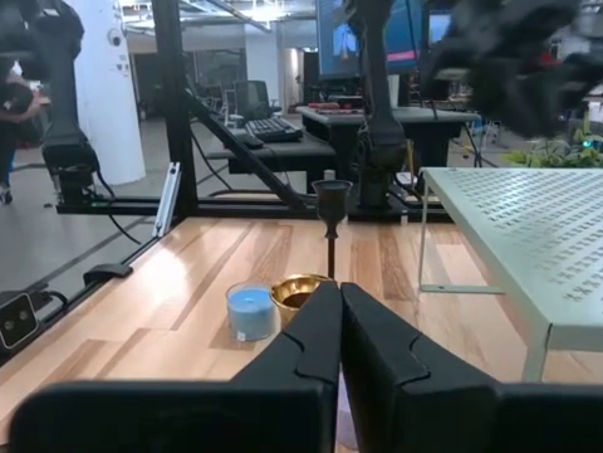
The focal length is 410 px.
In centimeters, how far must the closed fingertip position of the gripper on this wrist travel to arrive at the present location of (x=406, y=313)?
36.4

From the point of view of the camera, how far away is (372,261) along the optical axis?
585 mm

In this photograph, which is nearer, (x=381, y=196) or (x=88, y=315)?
(x=88, y=315)

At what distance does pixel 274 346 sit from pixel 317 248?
1.842 ft

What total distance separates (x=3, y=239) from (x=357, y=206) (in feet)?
10.030

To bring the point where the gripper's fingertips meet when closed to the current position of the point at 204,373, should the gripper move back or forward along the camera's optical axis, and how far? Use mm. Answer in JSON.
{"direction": "forward", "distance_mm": 254}

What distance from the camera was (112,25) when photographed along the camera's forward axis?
3.247 m

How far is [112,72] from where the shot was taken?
3.310m

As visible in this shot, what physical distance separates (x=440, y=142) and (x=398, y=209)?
1.778 feet

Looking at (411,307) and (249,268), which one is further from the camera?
(249,268)

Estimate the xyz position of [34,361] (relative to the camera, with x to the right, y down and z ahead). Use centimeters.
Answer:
(-25.2, 12.7, 38.0)

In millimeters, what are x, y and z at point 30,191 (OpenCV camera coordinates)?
(-2702, -345, 4037)

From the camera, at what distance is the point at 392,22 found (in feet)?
3.367

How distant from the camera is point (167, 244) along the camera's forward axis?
659 mm

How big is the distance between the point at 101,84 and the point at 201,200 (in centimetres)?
305.3

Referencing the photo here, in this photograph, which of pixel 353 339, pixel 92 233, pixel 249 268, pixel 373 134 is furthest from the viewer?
pixel 92 233

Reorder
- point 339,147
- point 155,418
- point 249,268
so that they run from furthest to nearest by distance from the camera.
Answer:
point 339,147 > point 249,268 > point 155,418

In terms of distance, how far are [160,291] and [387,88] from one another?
1.560 ft

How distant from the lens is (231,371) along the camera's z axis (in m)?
0.364

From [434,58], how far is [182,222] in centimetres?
53.8

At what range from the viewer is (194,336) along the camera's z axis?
1.363 feet

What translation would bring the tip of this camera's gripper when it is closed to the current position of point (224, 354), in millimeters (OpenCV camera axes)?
(-85, 103, 279)

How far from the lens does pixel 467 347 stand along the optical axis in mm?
389

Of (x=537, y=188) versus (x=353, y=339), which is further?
(x=537, y=188)

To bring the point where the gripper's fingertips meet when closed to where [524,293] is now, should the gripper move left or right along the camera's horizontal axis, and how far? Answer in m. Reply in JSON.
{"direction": "right", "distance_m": 0.090}

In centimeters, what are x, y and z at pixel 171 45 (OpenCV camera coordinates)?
(-22.4, -31.1, 70.1)

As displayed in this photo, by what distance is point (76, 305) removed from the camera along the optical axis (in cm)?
47.9
